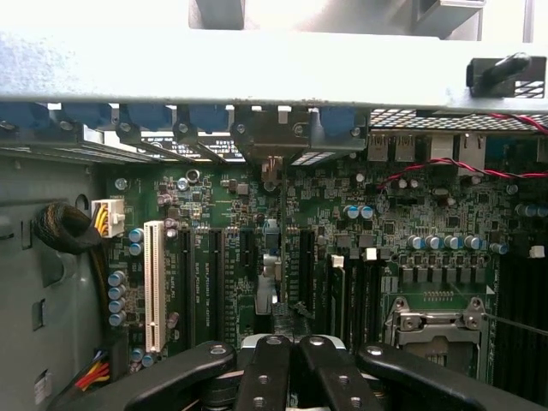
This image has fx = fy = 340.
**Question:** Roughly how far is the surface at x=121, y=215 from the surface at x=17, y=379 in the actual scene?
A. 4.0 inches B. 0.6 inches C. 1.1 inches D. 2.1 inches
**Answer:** A.

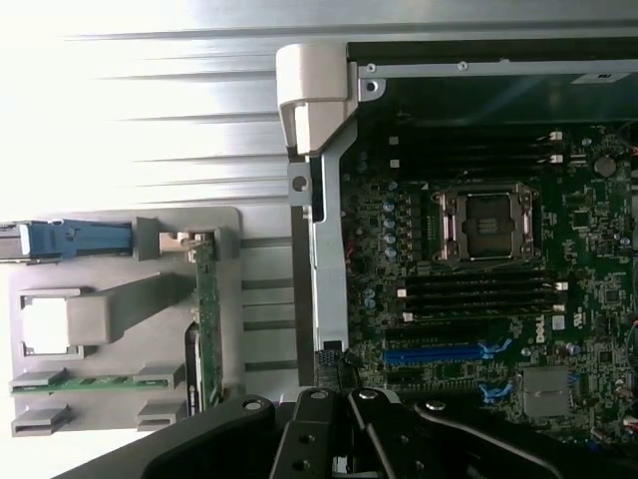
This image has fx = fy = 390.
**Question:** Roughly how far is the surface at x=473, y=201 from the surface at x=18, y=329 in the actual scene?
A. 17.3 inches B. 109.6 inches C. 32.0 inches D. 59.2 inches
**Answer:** A.

